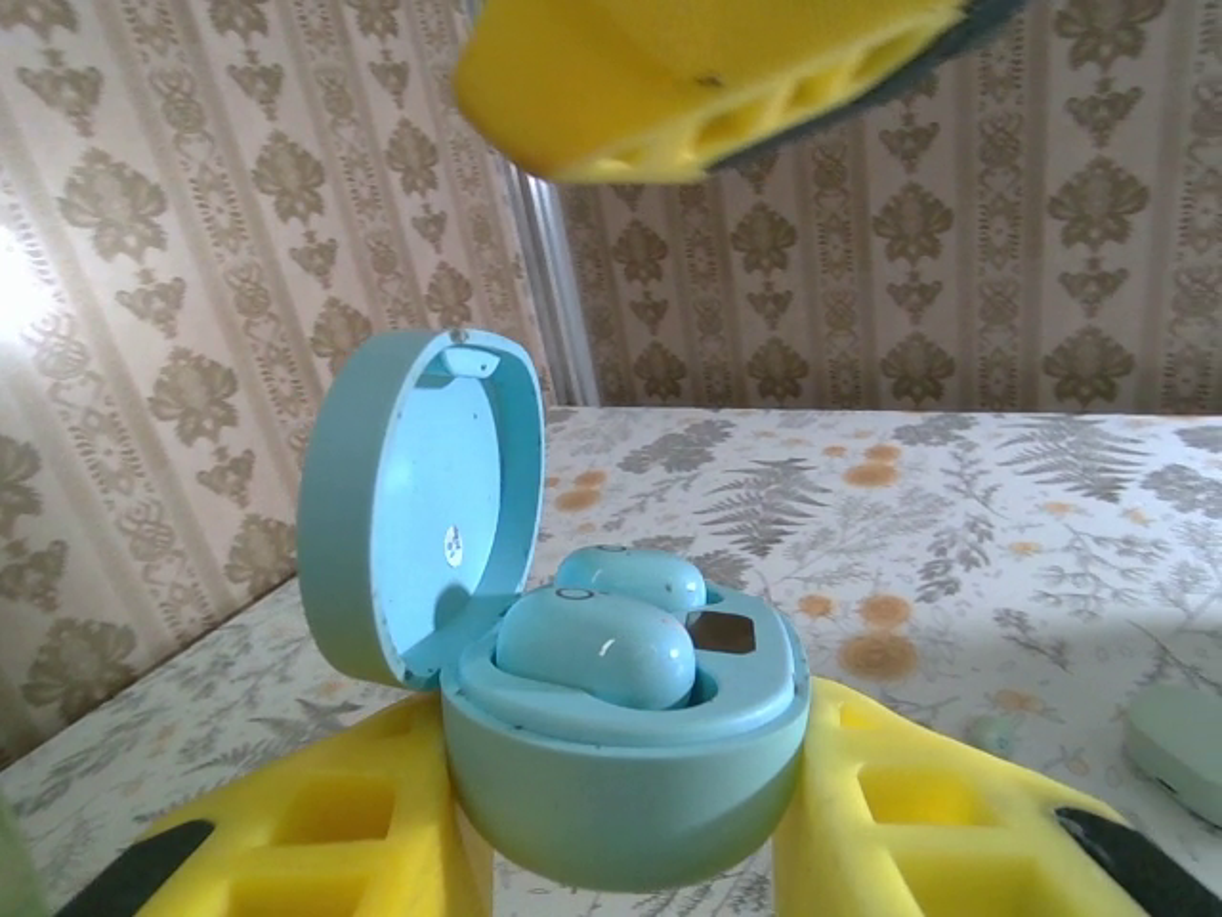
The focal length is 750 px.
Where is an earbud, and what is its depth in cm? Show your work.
Location: (613, 648)
Edges: (504, 617), (695, 671)
Size in the image = sqrt((695 - 504)^2 + (671 - 617)^2) = 198 px
Physical size ≈ 2.0 cm
Depth = focal length * physical size / size in the image = 750 * 2.0 / 198 = 7.6 cm
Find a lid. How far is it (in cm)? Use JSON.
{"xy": [422, 476], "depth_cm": 9.2}
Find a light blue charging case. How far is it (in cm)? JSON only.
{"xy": [600, 793], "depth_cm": 6.3}
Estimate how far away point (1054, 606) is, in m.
0.399
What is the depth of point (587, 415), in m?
0.832
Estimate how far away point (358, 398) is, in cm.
6.9
